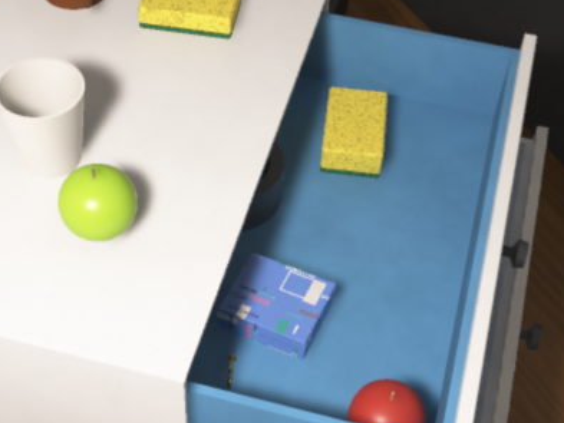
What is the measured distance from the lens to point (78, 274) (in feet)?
2.75

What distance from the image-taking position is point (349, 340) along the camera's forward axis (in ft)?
3.11

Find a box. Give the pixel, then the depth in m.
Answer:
[276, 306], 0.934 m

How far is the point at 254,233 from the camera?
102.6cm

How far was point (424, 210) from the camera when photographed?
105.6 centimetres

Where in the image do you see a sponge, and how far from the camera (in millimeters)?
(355,132), 1075 millimeters

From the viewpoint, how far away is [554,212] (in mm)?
1393

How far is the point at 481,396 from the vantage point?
3.225 feet
